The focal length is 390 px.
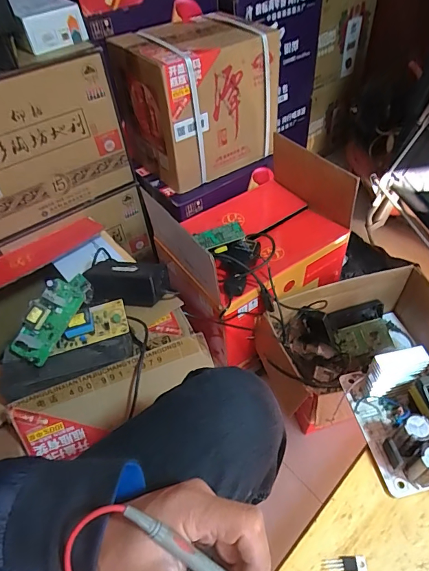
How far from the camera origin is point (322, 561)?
10.71 inches

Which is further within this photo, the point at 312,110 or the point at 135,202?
the point at 312,110

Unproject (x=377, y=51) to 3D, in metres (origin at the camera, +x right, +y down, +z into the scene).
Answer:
(0.583, -0.835, 1.399)

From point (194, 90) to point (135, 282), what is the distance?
421 mm

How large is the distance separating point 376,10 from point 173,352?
1.389 metres

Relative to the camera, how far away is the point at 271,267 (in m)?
0.844

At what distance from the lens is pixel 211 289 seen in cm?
79.1

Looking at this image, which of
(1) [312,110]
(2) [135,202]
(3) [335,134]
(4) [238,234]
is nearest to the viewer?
(4) [238,234]

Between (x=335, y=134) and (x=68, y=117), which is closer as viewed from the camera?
(x=68, y=117)

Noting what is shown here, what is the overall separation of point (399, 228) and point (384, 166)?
20.9cm

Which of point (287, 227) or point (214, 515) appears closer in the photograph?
point (214, 515)

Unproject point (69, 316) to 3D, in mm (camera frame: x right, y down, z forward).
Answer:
(-223, 49, 617)

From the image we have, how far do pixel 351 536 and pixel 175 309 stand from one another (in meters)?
0.526

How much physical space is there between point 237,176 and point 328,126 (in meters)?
0.733

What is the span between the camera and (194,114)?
85.2 centimetres

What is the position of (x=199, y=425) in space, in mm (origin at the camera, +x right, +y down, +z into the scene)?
(-12, 118, 326)

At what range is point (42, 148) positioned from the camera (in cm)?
85.0

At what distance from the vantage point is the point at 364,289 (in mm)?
931

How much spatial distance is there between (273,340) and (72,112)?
0.628 metres

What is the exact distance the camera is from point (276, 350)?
2.653 feet

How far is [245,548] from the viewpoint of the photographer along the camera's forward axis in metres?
0.230

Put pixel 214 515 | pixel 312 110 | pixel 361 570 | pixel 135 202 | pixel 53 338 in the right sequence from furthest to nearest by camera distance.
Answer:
pixel 312 110
pixel 135 202
pixel 53 338
pixel 361 570
pixel 214 515

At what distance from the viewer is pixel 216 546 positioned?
256 millimetres
